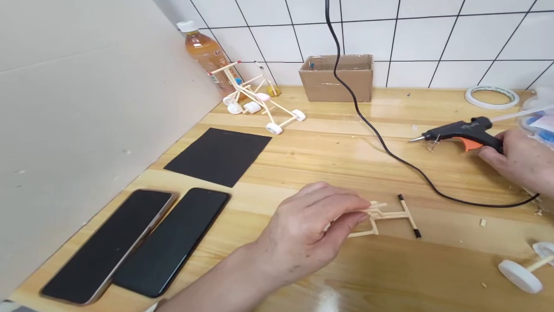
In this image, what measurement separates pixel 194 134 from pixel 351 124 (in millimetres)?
342

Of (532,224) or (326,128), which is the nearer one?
(532,224)

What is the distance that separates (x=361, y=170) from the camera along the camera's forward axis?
0.308 meters

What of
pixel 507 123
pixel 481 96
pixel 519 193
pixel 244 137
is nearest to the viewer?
pixel 519 193

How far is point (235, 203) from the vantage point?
350mm

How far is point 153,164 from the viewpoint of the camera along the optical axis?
1.537 feet

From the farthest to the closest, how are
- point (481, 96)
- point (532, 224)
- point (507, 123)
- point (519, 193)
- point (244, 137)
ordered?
point (244, 137)
point (481, 96)
point (507, 123)
point (519, 193)
point (532, 224)

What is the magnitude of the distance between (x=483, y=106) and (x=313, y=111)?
354 mm

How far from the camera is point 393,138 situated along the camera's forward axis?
0.326m

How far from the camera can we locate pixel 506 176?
0.190 m

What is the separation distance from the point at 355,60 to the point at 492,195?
396mm

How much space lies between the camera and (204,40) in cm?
41.3

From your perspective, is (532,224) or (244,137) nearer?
(532,224)

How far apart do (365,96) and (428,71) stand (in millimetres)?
156

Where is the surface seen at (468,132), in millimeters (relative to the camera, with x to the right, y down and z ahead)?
(289, -45, 244)

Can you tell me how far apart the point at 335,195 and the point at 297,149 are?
0.214 m

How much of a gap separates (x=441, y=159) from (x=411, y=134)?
3.11 inches

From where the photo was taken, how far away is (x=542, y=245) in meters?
0.167

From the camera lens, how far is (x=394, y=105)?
0.382 metres

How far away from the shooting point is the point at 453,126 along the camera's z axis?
26.2 cm

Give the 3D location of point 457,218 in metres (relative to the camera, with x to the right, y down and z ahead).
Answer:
(0.227, 0.108, 0.222)

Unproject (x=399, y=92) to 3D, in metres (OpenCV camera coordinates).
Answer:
(0.280, -0.194, 0.400)

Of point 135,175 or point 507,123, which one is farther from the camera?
point 135,175
